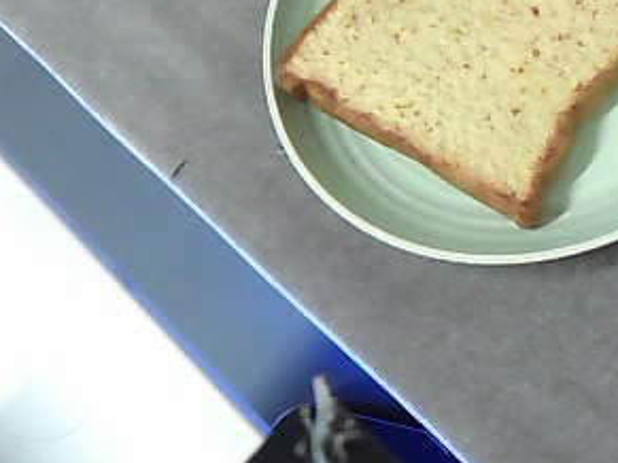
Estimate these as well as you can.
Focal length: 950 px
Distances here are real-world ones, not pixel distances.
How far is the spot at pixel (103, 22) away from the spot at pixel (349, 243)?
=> About 17.3 centimetres.
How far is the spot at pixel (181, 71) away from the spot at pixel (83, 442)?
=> About 16.7 centimetres.
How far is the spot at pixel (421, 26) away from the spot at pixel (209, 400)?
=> About 16.5 centimetres.
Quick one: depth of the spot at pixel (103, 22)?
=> It's 45.6 centimetres away.
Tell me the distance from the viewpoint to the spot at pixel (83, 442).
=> I'd estimate 38.3 centimetres.
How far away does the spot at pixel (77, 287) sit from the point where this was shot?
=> It's about 40.7 centimetres away.
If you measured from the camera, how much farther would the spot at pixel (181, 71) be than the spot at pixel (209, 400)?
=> Something like 6.0 centimetres.
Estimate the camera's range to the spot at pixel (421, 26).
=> 36.2 centimetres from the camera.
